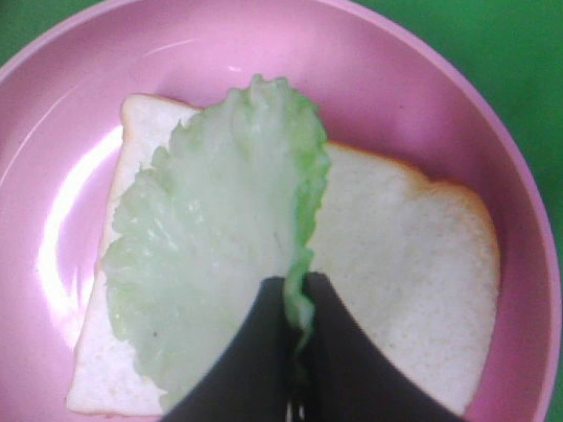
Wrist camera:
What depth does the camera see the spot at pixel <40, 272> at?
=> 190 mm
What's the depth to the spot at pixel <234, 85>?
=> 179 mm
Which one is closer to the lens, the spot at pixel <260, 14> or the spot at pixel <80, 317>, in this image?
=> the spot at pixel <260, 14>
From where this photo was taken, how far away is the spot at pixel <401, 102>?
=> 167 mm
From the spot at pixel <401, 102>, how far is the spot at pixel <352, 42>?
=> 25 mm
Can you tell how far the spot at pixel <352, 42> is from the camera?
=> 160 mm
What depth does the camera see the spot at pixel <440, 275> at?
=> 165 mm
Please determine how far apart the spot at pixel <260, 14> and the spot at pixel <40, 272> are.
=> 119 mm
